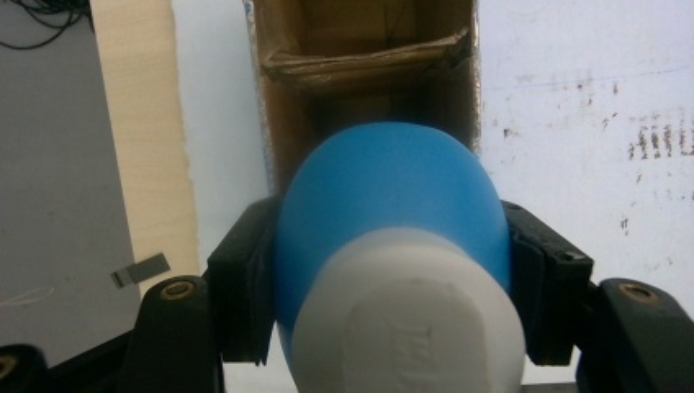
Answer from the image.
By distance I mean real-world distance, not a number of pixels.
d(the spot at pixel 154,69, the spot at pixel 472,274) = 38.2 centimeters
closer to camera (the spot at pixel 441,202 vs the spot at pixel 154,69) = the spot at pixel 441,202
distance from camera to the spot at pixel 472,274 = 6.1 centimeters
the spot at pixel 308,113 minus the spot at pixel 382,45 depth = -5.1 centimeters
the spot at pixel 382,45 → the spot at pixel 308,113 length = 10.7 centimeters
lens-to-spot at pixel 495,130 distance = 32.8 centimeters
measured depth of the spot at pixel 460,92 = 17.7 centimeters
